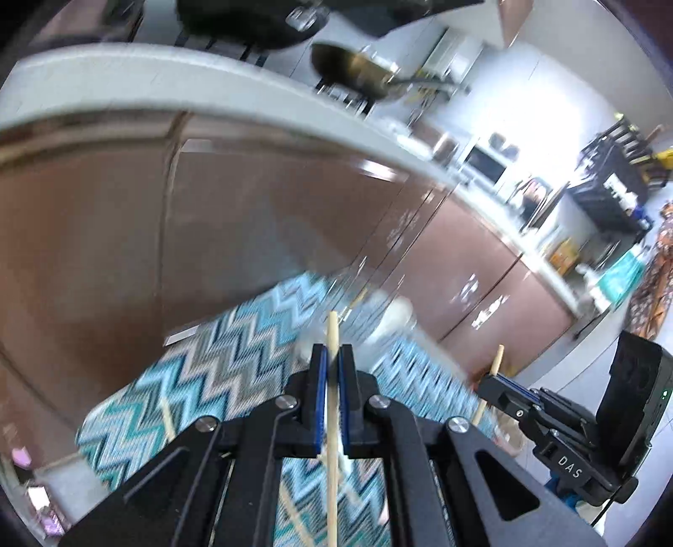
Query: For the surface at column 485, row 223 and the holder near column 375, row 320, how much farther from the camera is the first?
Result: Close to 24.5 inches.
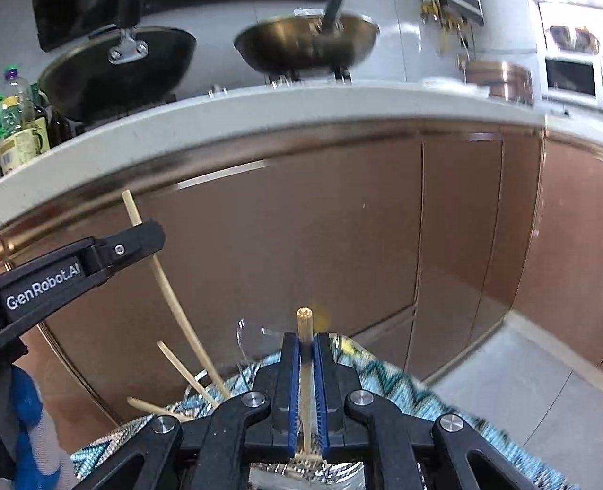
Query: For the zigzag mat near column 404, row 393 and the surface at column 446, row 460, how much farther from the camera is the first?
Result: Close to 9.8 inches.
